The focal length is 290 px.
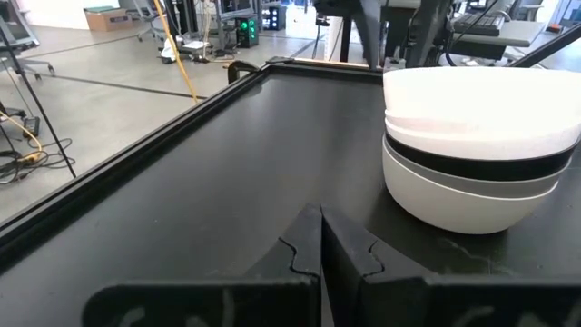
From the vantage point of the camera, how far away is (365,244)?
71 mm

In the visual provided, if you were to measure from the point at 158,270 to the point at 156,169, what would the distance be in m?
0.164

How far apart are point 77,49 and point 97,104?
9.126ft

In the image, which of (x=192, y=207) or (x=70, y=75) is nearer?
(x=192, y=207)

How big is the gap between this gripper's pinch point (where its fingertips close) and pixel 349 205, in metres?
0.216

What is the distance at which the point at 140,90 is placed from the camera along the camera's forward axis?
3086 millimetres

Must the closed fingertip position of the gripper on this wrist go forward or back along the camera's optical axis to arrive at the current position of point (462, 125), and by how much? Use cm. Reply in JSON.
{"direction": "forward", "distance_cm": 9.6}

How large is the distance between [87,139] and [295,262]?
262.1 cm

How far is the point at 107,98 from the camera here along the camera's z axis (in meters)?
2.874

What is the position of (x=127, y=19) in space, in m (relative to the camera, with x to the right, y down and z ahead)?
(-3.139, -2.787, 5.524)

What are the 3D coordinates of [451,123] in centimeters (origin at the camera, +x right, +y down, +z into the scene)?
(11.3, -3.1, 20.9)

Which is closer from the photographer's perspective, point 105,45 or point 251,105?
point 251,105

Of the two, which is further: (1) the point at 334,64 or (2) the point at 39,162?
(2) the point at 39,162

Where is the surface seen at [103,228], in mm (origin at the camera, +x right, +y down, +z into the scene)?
(-185, 61, 285)

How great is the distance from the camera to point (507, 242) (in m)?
0.278

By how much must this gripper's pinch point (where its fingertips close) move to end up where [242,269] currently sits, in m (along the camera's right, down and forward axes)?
(-0.053, 0.068, 0.139)

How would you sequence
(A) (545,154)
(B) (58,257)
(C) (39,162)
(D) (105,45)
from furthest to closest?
(D) (105,45)
(C) (39,162)
(B) (58,257)
(A) (545,154)

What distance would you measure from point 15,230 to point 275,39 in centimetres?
551.6

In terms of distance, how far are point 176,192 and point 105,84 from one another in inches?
142.91

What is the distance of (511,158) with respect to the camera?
0.663 ft

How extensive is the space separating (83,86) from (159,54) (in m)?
1.488

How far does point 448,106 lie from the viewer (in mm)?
210

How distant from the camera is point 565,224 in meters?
0.299

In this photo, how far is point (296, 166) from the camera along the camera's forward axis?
0.382 meters

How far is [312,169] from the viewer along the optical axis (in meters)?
0.378

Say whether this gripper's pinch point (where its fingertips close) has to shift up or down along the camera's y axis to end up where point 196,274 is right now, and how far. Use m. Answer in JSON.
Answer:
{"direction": "down", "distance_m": 0.071}

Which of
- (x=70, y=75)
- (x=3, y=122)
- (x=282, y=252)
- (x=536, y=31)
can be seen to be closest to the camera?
(x=282, y=252)
